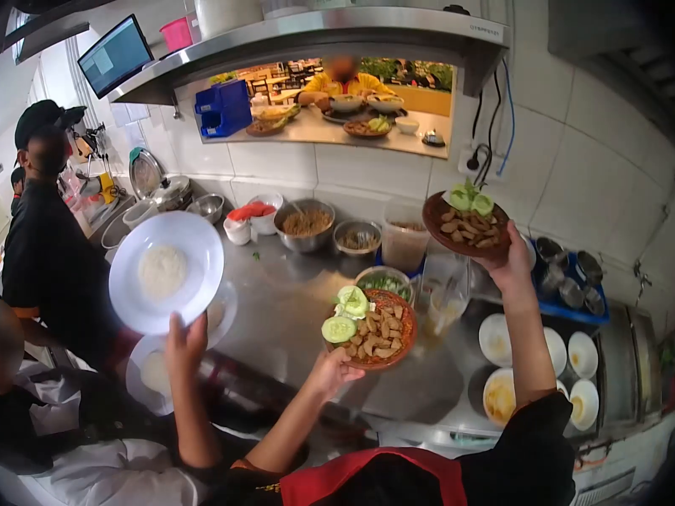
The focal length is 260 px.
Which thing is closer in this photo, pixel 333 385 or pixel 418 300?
pixel 333 385

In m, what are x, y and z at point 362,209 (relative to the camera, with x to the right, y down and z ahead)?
(0.085, -0.149, 0.887)

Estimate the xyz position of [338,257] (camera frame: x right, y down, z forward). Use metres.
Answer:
(0.003, 0.018, 0.951)

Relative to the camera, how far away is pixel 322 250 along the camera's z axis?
3.031ft

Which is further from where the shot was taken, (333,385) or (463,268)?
(463,268)

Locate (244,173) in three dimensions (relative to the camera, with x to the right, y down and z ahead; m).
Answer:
(-0.400, -0.345, 1.041)

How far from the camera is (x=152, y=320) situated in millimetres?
334

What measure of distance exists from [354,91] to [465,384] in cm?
145.6

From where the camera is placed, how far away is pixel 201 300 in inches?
13.93

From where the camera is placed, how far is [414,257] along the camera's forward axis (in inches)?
31.18

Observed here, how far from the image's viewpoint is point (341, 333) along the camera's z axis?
43.9 cm

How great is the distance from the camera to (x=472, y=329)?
2.281ft

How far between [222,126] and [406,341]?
1.044m

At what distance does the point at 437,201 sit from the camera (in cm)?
44.8

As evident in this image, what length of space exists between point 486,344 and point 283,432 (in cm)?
53.4

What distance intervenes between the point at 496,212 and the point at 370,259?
1.815 ft

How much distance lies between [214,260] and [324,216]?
1.949 feet

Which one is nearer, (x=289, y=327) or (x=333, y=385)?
(x=333, y=385)

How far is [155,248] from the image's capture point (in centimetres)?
37.2

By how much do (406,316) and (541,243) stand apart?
613 mm

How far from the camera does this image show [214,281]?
1.216 ft
